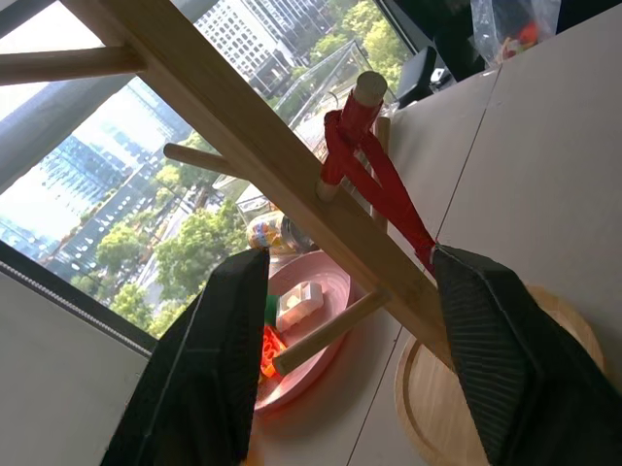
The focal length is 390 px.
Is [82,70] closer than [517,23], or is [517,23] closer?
[82,70]

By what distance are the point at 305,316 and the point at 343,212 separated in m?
0.274

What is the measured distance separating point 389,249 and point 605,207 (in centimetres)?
18.9

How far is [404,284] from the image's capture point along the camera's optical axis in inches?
7.44

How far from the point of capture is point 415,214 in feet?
0.455

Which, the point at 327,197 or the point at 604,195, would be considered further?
the point at 604,195

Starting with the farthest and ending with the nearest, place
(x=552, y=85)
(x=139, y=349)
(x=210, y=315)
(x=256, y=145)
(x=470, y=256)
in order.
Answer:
(x=139, y=349) > (x=552, y=85) > (x=256, y=145) > (x=470, y=256) > (x=210, y=315)

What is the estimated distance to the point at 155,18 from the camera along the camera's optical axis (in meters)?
0.134

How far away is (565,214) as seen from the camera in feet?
0.940

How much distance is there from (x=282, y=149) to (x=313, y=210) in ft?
0.093

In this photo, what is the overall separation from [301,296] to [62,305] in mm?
458

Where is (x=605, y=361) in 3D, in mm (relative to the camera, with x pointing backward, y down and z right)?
(-203, 68, 155)

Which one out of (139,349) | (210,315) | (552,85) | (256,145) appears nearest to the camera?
(210,315)

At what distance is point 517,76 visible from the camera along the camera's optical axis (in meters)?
0.458

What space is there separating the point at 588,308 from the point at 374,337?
0.544 ft

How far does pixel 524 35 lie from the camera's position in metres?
0.850

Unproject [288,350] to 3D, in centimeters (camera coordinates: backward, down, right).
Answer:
(-16.8, 5.1, -1.0)

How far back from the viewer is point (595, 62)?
0.377 meters

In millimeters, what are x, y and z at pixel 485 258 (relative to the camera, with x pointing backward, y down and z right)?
(-91, 6, 41)

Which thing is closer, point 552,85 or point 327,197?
point 327,197

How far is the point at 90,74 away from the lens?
12.2cm

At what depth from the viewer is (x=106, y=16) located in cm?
12.8

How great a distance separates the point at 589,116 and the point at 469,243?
15.1 cm
